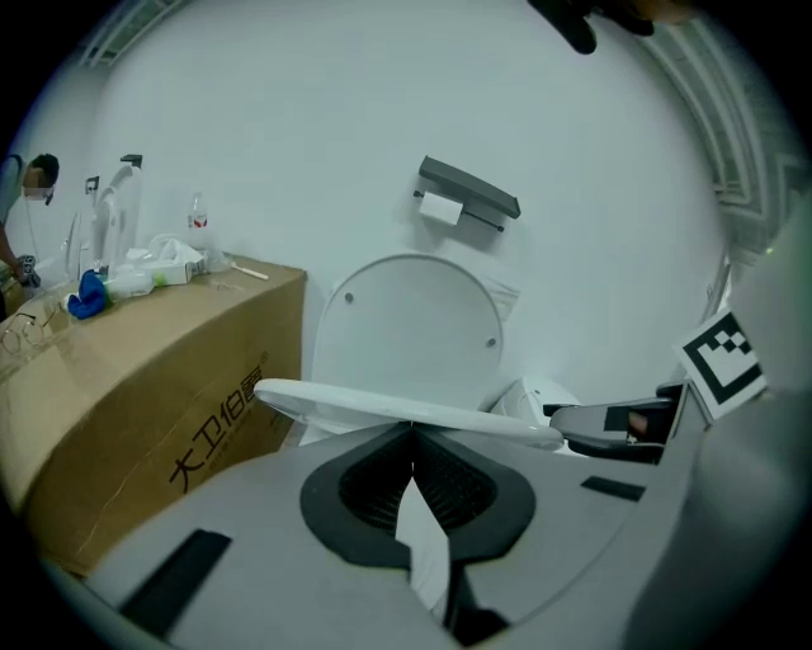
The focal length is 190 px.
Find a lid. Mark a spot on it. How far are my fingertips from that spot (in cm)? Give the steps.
Where the fingertips would meet: at (421, 414), depth ~ 11.0 cm
Lid: at (412, 328), depth ~ 34.0 cm
Forward = object depth - fingertip depth = 34.0 - 11.0 = 23.0 cm
Right of the fingertips ~ 0.0 cm
Down from the fingertips ~ -5.0 cm
Total distance = sqrt(forward**2 + right**2 + down**2) = sqrt(23.0**2 + 0.0**2 + (-5.0)**2) = 23.5 cm
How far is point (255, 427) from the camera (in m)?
0.433
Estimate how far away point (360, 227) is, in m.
0.530
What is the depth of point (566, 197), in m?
0.464
